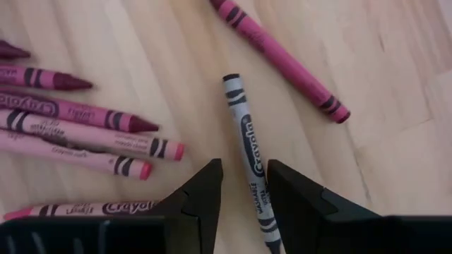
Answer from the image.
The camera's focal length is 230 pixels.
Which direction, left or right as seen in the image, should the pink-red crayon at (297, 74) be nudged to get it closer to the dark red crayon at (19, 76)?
left
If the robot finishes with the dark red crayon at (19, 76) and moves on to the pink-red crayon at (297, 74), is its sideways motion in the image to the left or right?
right
